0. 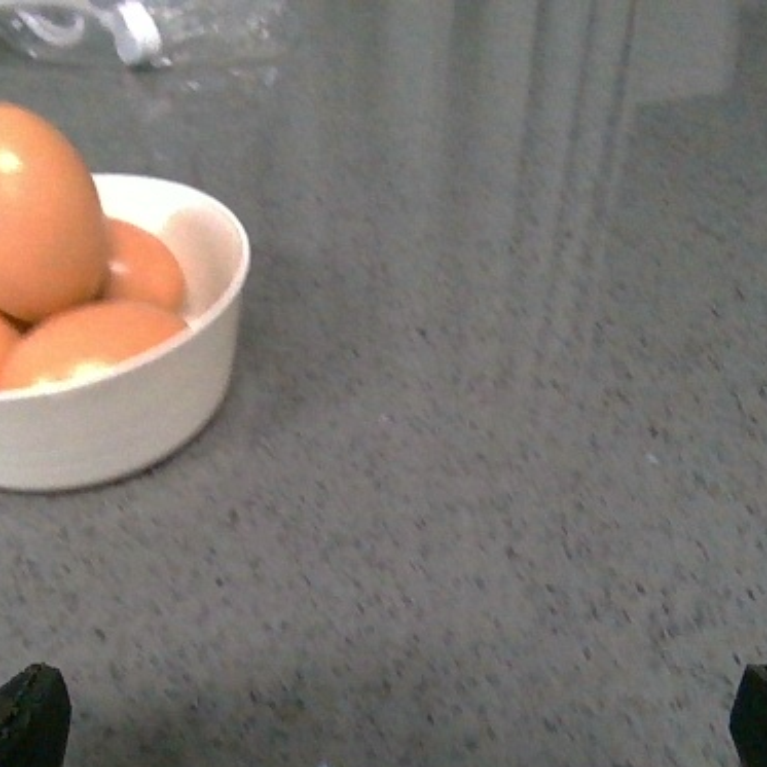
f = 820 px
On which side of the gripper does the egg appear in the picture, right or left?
left

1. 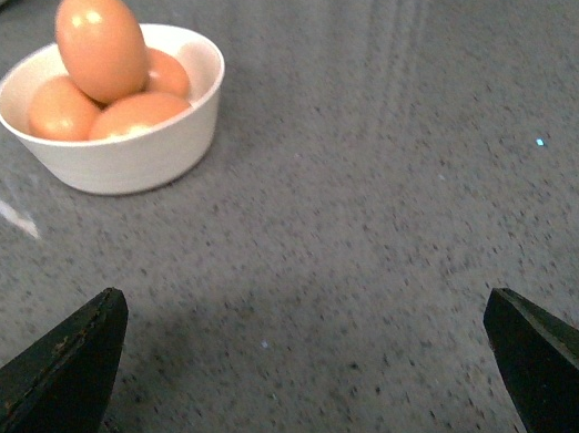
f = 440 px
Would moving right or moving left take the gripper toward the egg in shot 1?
left

